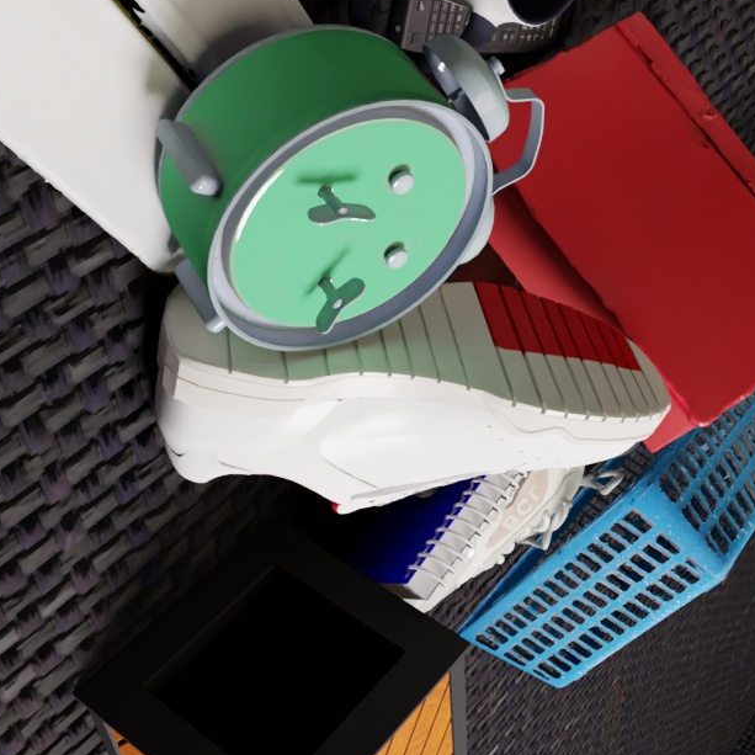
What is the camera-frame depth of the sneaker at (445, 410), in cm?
53.6
